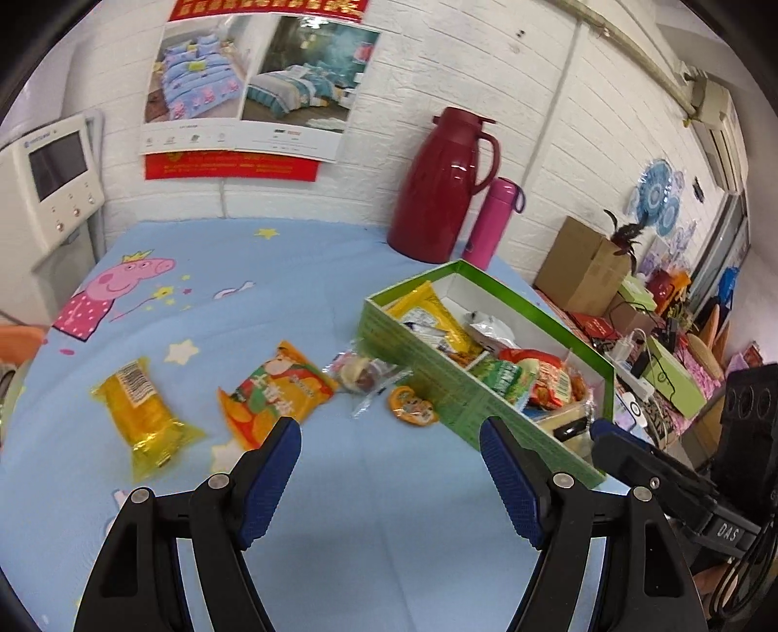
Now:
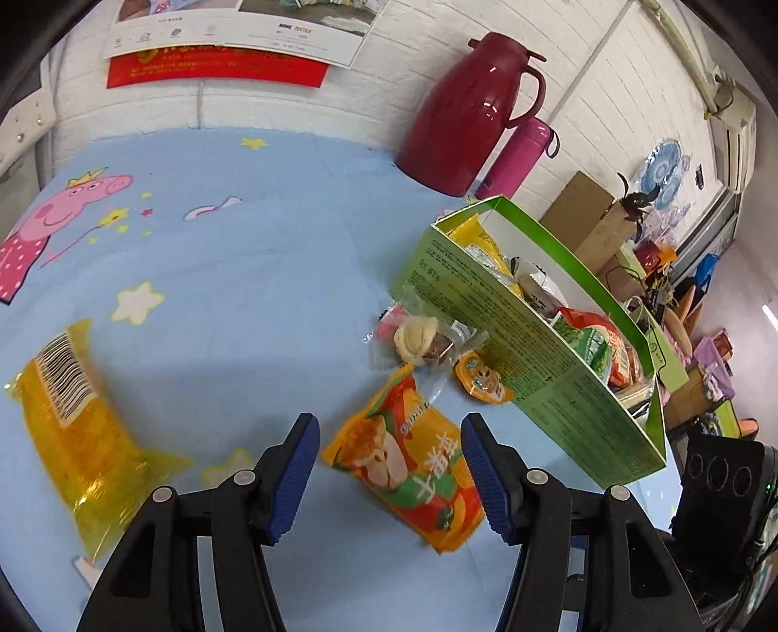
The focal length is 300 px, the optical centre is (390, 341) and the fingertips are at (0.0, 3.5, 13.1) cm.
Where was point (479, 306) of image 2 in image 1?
[404, 352]
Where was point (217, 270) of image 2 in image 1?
[235, 334]
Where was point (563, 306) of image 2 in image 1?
[507, 347]
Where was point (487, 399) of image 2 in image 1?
[414, 421]
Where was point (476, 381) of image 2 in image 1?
[404, 408]
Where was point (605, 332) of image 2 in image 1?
[535, 363]
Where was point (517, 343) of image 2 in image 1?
[435, 378]
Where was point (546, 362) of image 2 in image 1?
[458, 391]
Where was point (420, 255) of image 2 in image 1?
[364, 320]
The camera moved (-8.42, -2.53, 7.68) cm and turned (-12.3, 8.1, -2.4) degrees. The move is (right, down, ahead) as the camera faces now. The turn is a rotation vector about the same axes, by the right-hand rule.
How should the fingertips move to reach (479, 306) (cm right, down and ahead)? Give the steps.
Match in image 1: (404, 352)
Lens distortion: small
With the camera's turn undone = (404, 352) rotated by (12.3, -8.1, 2.4) degrees = (362, 287)
Parallax in x = 362 - 479 = -117 px
Pixels from centre = 362 - 390 = -28 px
Depth = (focal length × move right - pixels from centre × move ahead) / parallax = (300 × (-8.42) - (-28) × 7.68) / (-117) = (-2526 - (-215.04)) / (-117) = -2310.96 / (-117) = 19.8 cm
Right of the camera ≈ 6.1 cm
Down from the camera ≈ -2.4 cm
Offset = (right, down, depth) - fingertips = (6.1, -2.4, 19.8) - (0.0, 3.5, 13.1) = (6.1, -5.9, 6.7) cm
Between the fingers? no
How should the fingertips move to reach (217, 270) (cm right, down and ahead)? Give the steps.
Match in image 1: (235, 334)
Lens distortion: large, but it mostly cancels out here
With the camera's turn undone = (235, 334) rotated by (12.3, -8.1, 2.4) degrees = (172, 256)
Parallax in x = 172 - 217 = -45 px
Pixels from centre = 172 - 390 = -218 px
Depth = (focal length × move right - pixels from centre × move ahead) / parallax = (300 × (-8.42) - (-218) × 7.68) / (-45) = (-2526 - (-1674.24)) / (-45) = -851.76 / (-45) = 18.9 cm
Right of the camera ≈ -12.7 cm
Down from the camera ≈ -5.2 cm
Offset = (right, down, depth) - fingertips = (-12.7, -5.2, 18.9) - (0.0, 3.5, 13.1) = (-12.7, -8.7, 5.8) cm
Between the fingers? no
